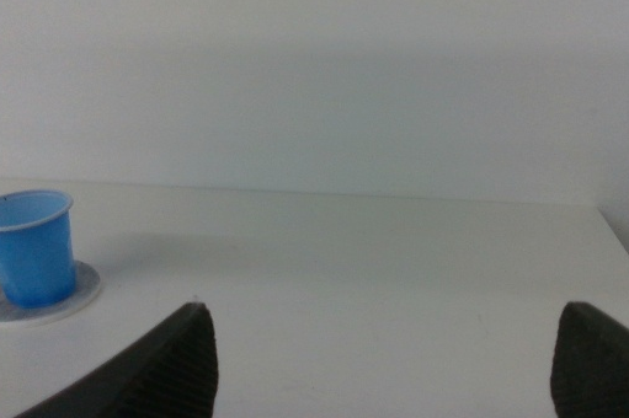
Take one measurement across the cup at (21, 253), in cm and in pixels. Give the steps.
Physical span ~ 9.2 cm
Edge pixels: (18, 191), (24, 306)
Apparent span = sqrt((24 - 18)**2 + (306 - 191)**2) = 115 px
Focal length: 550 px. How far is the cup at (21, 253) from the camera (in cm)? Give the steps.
Depth = focal length * physical span / apparent span = 550 * 9.2 / 115 = 44.0 cm
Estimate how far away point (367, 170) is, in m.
0.645
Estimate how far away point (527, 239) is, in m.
0.568
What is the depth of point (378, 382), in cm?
37.2
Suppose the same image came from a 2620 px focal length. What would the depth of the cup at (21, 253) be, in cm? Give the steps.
Depth = focal length * physical span / apparent span = 2620 * 9.2 / 115 = 209.6 cm
